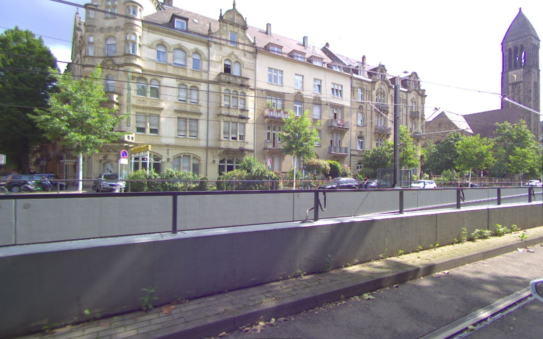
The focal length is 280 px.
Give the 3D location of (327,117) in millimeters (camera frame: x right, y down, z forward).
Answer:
(7689, -7380, 39405)

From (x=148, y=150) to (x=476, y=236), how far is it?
1081 inches

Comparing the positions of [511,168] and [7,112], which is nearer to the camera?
[7,112]

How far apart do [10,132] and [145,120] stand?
17.0 metres

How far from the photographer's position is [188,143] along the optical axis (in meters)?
29.5

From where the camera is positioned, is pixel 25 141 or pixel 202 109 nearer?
pixel 202 109

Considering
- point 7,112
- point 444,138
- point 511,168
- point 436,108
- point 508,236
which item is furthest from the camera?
point 444,138

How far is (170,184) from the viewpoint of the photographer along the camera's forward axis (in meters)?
22.9

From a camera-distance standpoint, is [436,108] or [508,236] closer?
[508,236]

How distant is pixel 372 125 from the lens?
145ft

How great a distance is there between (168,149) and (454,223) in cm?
2708

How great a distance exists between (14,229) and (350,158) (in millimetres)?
39017

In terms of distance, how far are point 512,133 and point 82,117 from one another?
7732cm

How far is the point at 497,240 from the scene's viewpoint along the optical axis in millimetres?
5836

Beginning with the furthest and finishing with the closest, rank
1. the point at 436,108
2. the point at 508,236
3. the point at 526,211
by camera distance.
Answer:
the point at 436,108 → the point at 526,211 → the point at 508,236

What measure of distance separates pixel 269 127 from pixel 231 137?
5492mm

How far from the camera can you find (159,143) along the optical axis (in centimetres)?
2791

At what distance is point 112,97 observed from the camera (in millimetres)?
25683

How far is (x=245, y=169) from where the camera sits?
3044cm

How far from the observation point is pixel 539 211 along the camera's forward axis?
8340mm

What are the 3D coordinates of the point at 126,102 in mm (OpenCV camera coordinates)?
(-14020, -6271, 26491)

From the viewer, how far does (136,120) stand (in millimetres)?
27137

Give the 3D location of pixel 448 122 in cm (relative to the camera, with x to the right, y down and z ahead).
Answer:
(4978, -1331, 7903)
